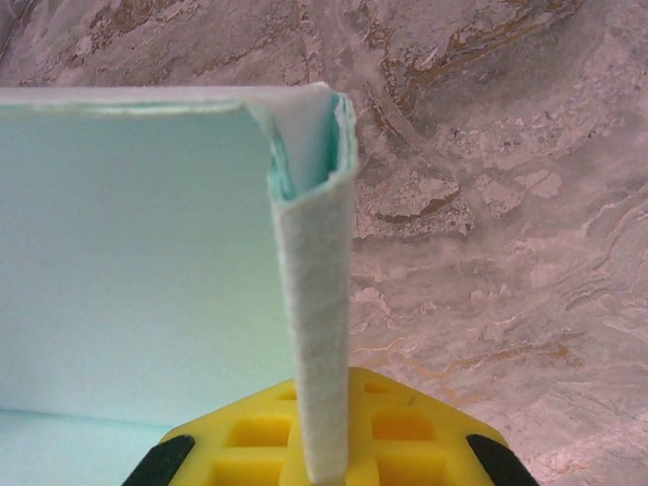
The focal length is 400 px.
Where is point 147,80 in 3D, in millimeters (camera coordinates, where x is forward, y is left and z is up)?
(252, 115, 105)

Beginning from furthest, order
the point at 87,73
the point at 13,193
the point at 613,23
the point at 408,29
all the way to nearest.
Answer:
the point at 87,73 → the point at 408,29 → the point at 613,23 → the point at 13,193

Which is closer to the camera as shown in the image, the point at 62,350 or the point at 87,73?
the point at 62,350

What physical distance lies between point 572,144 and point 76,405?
202mm

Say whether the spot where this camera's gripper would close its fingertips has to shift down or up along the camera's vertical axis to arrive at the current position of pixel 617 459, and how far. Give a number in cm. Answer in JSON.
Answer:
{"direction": "down", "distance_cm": 5.1}

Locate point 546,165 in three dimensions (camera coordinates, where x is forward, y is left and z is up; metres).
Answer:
(0.164, -0.092, 0.033)

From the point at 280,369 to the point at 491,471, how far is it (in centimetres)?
6.1

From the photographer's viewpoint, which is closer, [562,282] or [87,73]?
[562,282]

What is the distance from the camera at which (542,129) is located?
0.164 metres

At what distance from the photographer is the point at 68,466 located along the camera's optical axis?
116mm

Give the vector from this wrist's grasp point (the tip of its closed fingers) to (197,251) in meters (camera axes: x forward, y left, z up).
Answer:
(0.000, 0.031, 0.033)

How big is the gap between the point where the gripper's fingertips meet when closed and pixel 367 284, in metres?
0.106

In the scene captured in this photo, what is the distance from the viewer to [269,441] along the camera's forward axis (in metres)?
0.073

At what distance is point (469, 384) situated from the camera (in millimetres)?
178

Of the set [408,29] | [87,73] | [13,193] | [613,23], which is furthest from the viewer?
[87,73]

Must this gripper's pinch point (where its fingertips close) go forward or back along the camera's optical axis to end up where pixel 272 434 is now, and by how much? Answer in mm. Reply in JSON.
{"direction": "back", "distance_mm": 21}

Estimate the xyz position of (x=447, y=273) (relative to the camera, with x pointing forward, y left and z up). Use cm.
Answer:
(18.1, -5.6, -1.4)

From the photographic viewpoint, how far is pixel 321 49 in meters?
0.204

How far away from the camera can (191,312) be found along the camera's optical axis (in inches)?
3.91

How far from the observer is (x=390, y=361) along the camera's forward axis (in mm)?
193

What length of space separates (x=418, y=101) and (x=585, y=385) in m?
0.142

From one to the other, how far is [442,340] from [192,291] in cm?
12.6

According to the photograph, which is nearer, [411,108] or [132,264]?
[132,264]

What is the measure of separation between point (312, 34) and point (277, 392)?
188 mm

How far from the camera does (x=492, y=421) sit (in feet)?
0.573

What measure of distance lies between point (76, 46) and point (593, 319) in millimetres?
354

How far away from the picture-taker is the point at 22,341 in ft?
0.355
